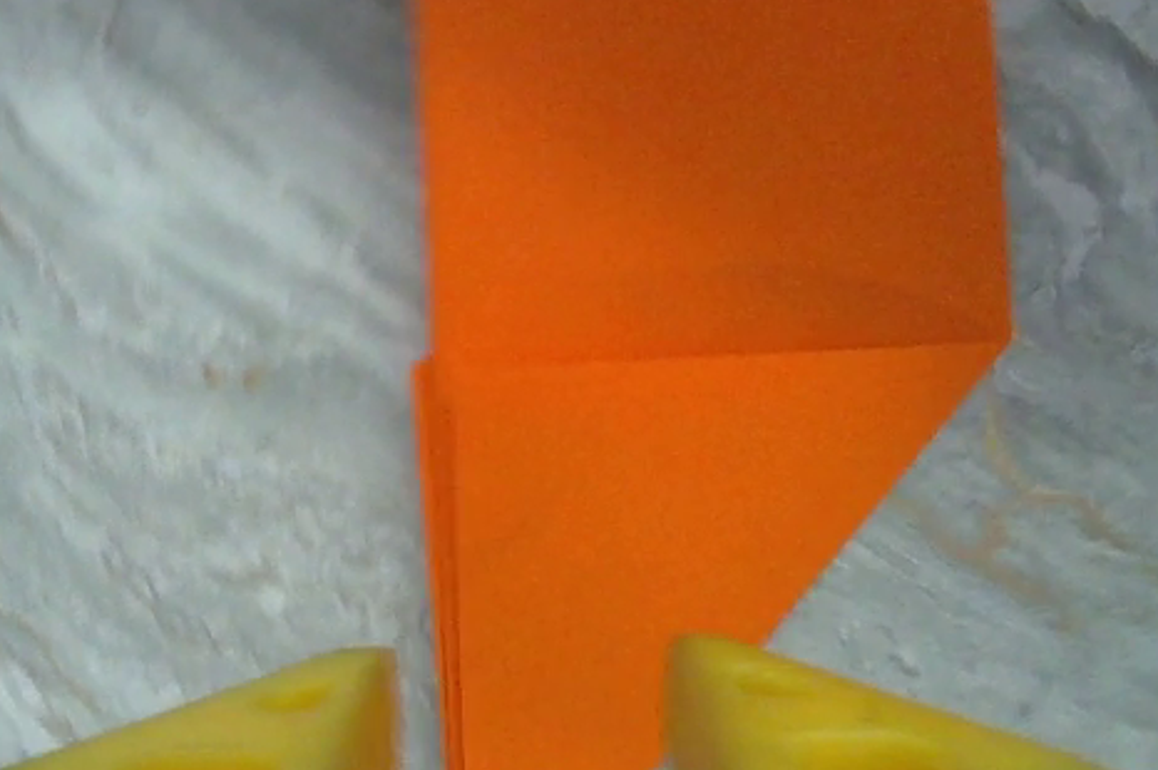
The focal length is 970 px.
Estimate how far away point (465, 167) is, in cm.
15.2
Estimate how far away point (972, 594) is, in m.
0.157
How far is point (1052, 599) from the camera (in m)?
0.156
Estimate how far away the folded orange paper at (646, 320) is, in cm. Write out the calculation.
Physical size ≈ 9.8 cm
Edges: (427, 324), (1011, 314)
Size in the image = √((1011 - 427)² + (324 - 314)²) = 584 px
Depth = focal length · physical size / size in the image = 970 · 9.8 / 584 = 16.3 cm
